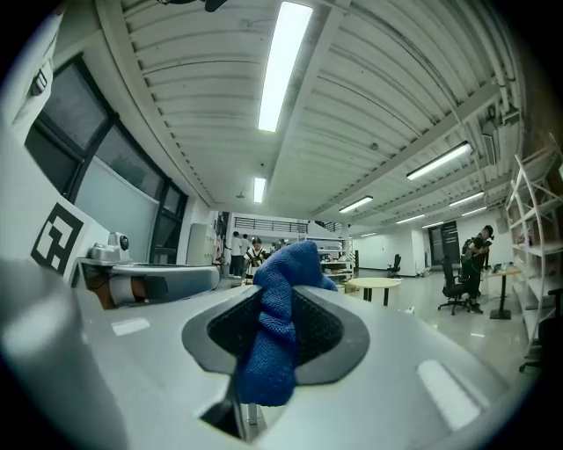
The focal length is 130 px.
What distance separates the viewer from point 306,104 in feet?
3.896

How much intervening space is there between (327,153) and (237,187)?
88.57 inches

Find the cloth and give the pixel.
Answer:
[274, 343]

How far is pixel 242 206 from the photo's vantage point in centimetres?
427.9

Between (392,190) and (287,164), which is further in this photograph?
(392,190)

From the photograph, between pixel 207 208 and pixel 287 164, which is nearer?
pixel 287 164

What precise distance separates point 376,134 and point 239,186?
9.785 feet

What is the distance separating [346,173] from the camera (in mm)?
2438

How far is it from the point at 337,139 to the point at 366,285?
2322 mm

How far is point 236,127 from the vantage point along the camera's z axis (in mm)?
1524

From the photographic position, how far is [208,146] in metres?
1.815

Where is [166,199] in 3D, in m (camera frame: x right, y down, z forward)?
(-2.458, -0.444, 2.304)

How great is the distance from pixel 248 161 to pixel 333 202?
2.544 meters

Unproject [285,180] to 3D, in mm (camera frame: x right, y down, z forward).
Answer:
(96, -883, 2838)

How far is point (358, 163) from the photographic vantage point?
6.826 ft

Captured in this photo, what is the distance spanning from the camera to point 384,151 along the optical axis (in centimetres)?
169.0

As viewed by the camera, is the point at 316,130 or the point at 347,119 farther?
the point at 316,130

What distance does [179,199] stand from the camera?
2878 mm
